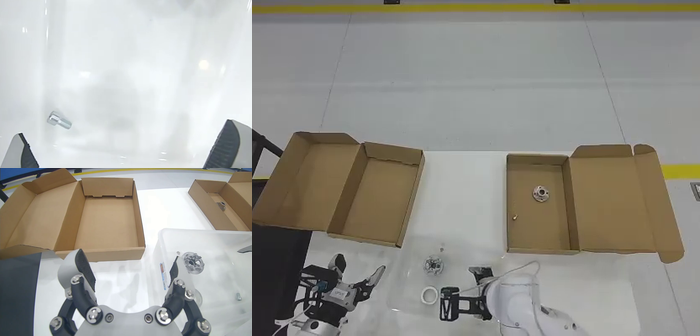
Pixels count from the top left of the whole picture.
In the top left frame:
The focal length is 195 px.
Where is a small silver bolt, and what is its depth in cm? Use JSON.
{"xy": [59, 120], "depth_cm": 18.9}
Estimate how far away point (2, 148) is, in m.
0.20
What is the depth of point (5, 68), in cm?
16.8
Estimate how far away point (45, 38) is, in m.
0.16
